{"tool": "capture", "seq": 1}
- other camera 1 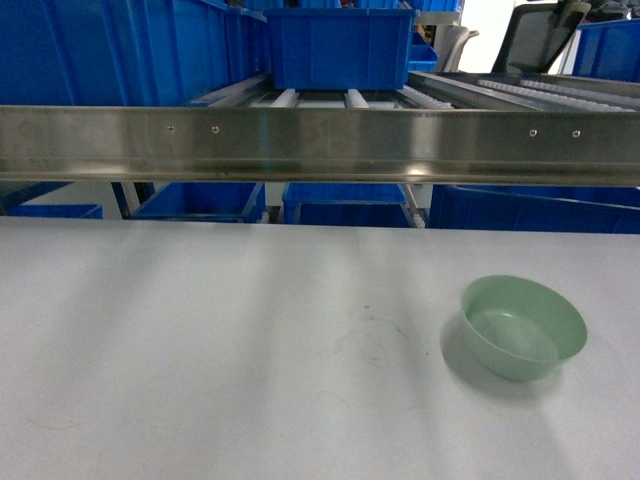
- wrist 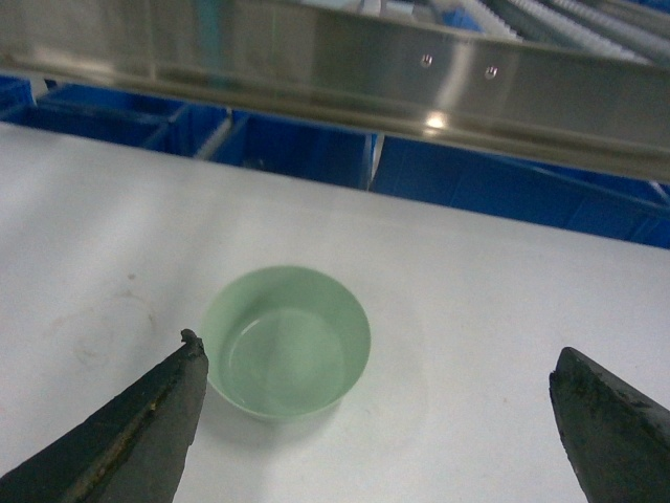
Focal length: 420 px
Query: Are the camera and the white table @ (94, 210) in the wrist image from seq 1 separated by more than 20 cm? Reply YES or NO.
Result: YES
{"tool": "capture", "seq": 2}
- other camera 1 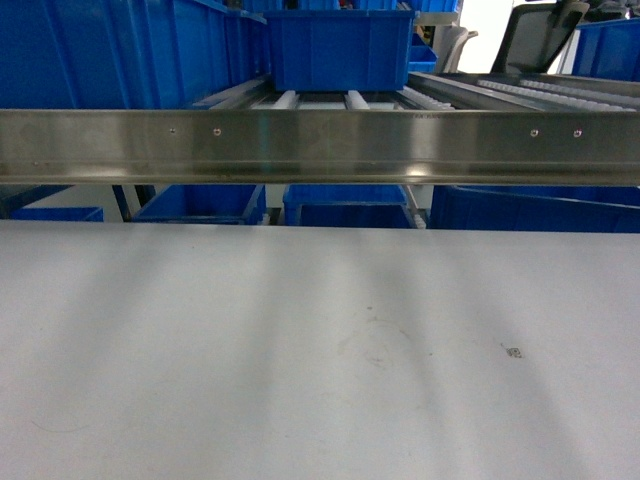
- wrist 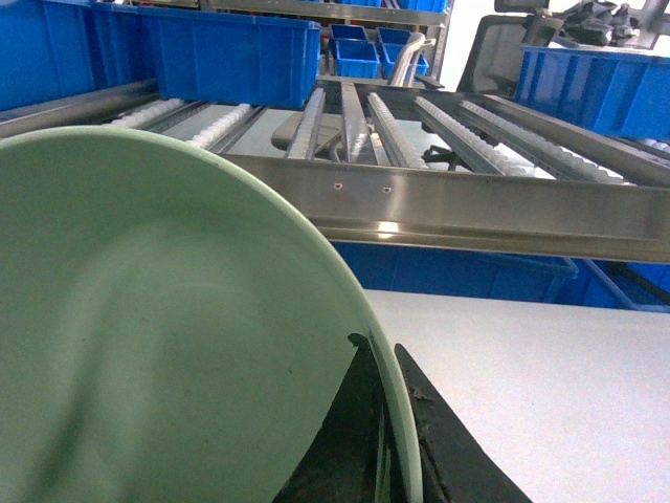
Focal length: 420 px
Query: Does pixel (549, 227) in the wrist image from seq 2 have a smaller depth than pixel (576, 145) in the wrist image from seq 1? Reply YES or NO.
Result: NO
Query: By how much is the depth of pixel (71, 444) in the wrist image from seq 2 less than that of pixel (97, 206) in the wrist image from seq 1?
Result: 30.4 cm
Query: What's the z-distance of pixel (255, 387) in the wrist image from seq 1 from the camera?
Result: around 31.3 cm
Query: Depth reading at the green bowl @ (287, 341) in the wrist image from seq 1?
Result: around 34.2 cm
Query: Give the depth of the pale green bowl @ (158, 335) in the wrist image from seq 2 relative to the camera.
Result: around 11.7 cm
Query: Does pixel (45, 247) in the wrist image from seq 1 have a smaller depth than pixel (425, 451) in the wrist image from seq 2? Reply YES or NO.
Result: NO
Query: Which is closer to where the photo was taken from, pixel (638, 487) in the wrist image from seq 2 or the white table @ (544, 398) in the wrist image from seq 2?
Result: pixel (638, 487) in the wrist image from seq 2
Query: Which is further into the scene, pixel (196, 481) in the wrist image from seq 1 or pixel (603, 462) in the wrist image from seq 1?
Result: pixel (196, 481) in the wrist image from seq 1
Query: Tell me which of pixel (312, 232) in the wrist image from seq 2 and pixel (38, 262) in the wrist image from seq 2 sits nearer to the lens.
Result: pixel (312, 232) in the wrist image from seq 2
